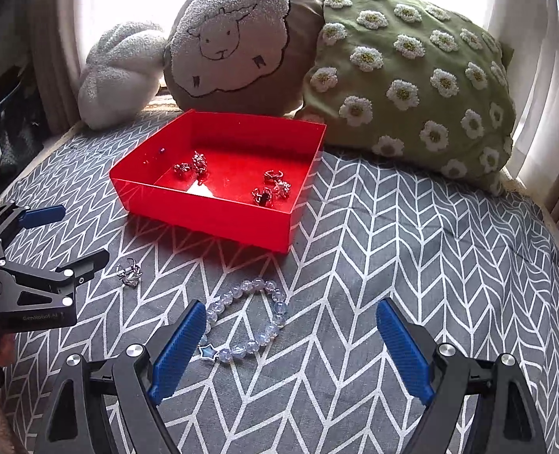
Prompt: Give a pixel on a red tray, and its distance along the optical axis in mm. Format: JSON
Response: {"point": [213, 216], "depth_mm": 202}

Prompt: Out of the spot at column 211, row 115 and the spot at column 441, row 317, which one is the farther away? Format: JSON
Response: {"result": "spot at column 211, row 115"}

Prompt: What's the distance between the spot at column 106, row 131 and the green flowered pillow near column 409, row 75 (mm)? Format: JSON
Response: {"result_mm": 634}

